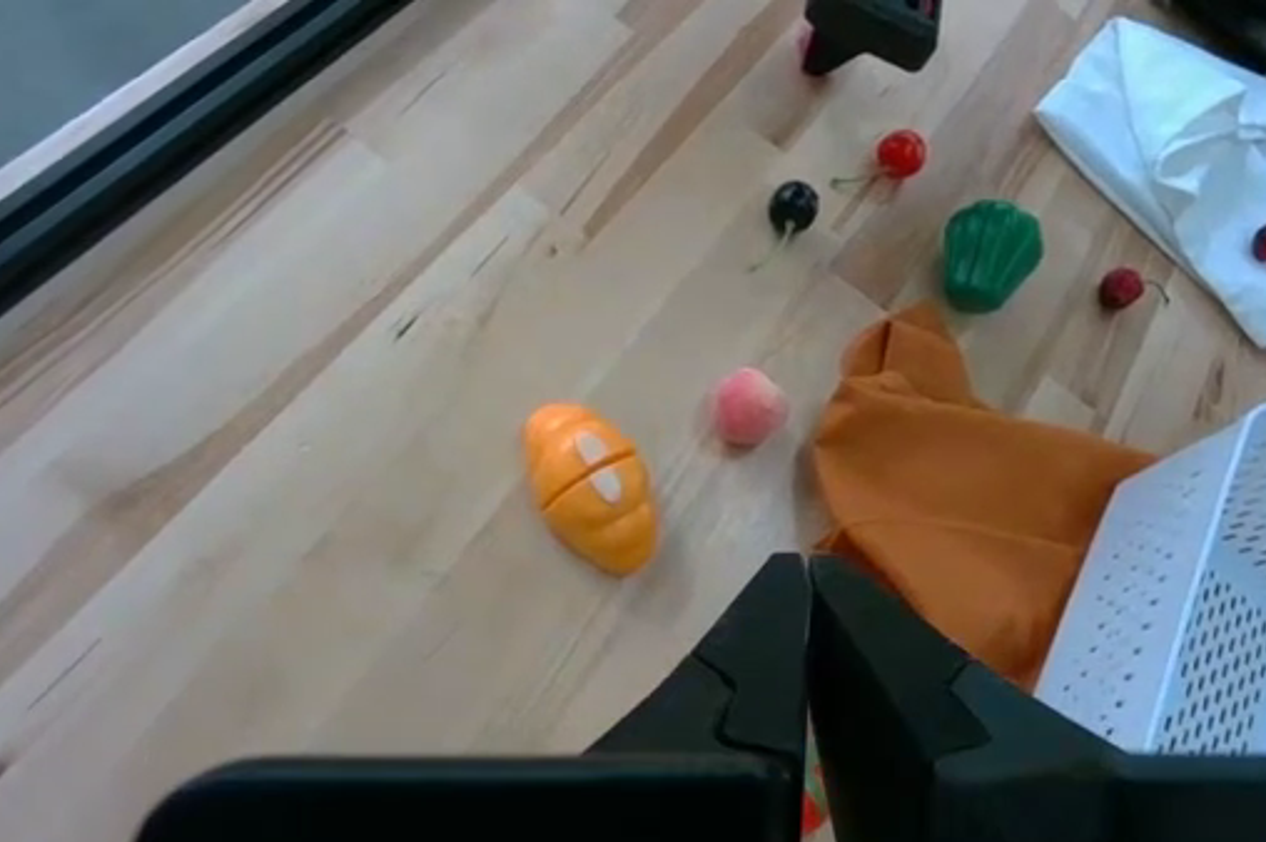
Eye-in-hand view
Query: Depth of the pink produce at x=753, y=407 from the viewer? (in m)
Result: 0.341 metres.
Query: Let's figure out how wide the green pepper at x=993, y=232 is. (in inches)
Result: 1.9 inches.
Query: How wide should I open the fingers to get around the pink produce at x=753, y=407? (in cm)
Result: 3.0 centimetres.
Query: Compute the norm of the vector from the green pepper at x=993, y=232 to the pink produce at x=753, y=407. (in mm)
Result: 158 millimetres.
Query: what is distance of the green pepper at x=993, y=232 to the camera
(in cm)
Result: 39.7 centimetres.
